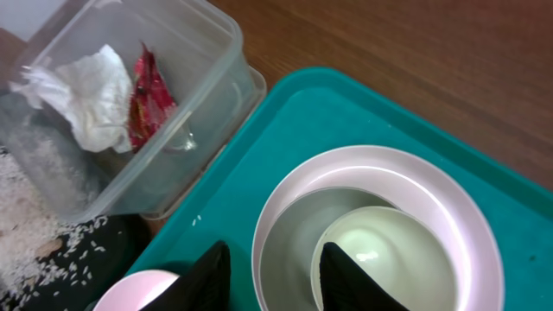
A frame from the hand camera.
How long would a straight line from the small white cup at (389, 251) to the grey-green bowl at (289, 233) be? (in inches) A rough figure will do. around 3 inches
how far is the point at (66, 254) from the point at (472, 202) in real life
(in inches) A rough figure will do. around 15 inches
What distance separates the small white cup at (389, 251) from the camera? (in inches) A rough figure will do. around 9 inches
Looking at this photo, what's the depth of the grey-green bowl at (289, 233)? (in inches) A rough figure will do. around 10 inches
